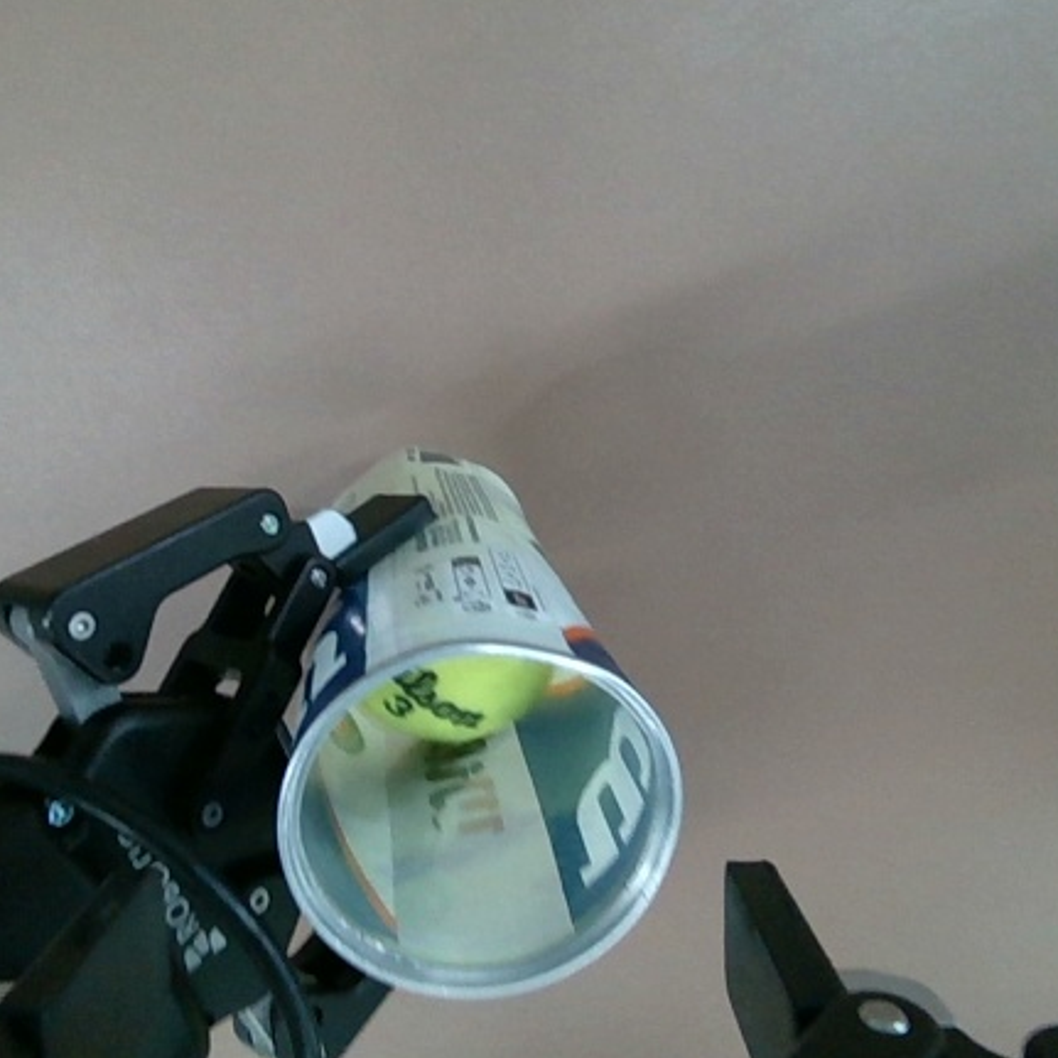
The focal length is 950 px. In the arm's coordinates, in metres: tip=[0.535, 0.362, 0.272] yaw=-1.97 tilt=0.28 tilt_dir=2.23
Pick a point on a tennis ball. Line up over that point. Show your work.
Tennis ball: at (462, 698)
Where the gripper would land: (498, 696)
Gap right in the image ≈ -0.008 m
Gap up in the image ≈ -0.001 m
Image right, in the arm's axes = (cos(yaw), sin(yaw)) = (cos(-1.97), sin(-1.97)) = (-0.389, -0.921)
Image up, in the arm's axes = (-sin(yaw), cos(yaw)) = (0.921, -0.389)
Move = gap right × image right + gap up × image up = -0.008 × (-0.389, -0.921) + (-0.001) × (0.921, -0.389) = (0.002, 0.008) m
Goal = tip + move = (0.535, 0.362) + (0.002, 0.008) = (0.537, 0.370) m
Distance to move = √(0.002² + 0.008²) = 0.008 m
Lined up before the move (within 0.02 m)? 0.008 < 0.02, so yes
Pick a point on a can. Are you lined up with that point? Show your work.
Can: at (467, 870)
Where the gripper would land: (498, 696)
Gap right in the image ≈ -0.001 m
Gap up in the image ≈ -0.020 m
Image right, in the arm's axes = (cos(yaw), sin(yaw)) = (cos(-1.97), sin(-1.97)) = (-0.389, -0.921)
Image up, in the arm's axes = (-sin(yaw), cos(yaw)) = (0.921, -0.389)
Move = gap right × image right + gap up × image up = -0.001 × (-0.389, -0.921) + (-0.020) × (0.921, -0.389) = (-0.018, 0.009) m
Goal = tip + move = (0.535, 0.362) + (-0.018, 0.009) = (0.517, 0.371) m
Distance to move = √((-0.018)² + 0.009²) = 0.02012 m
Lined up (within 0.02 m)? 0.02012 ≥ 0.02, so no
